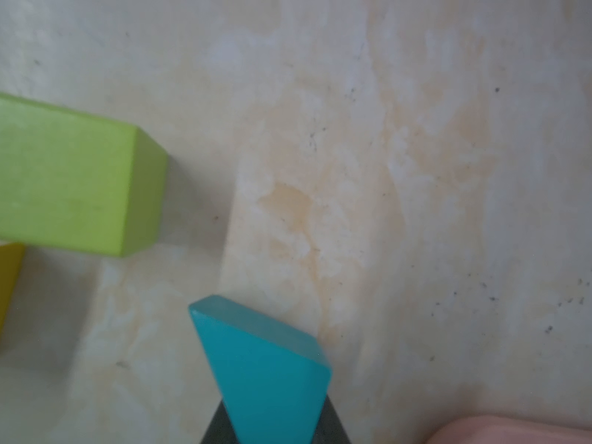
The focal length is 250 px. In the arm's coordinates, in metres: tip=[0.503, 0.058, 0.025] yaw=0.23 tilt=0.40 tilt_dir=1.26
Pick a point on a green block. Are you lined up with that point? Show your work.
Green block: at (70, 170)
Where the gripper would land: (273, 361)
Gap right in the image ≈ -0.055 m
Gap up in the image ≈ 0.069 m
Image right, in the arm's axes = (cos(yaw), sin(yaw)) = (cos(0.23), sin(0.23)) = (0.974, 0.228)
Image up, in the arm's axes = (-sin(yaw), cos(yaw)) = (-0.228, 0.974)
Move = gap right * image right + gap up * image up = -0.055 * (0.974, 0.228) + 0.069 * (-0.228, 0.974) = (-0.069, 0.055) m
New position = tip + move = (0.503, 0.058) + (-0.069, 0.055) = (0.434, 0.113) m
Distance to move = sqrt((-0.069)^2 + 0.055^2) = 0.088 m
Lined up (within 0.02 m)? 0.088 >= 0.02, so no
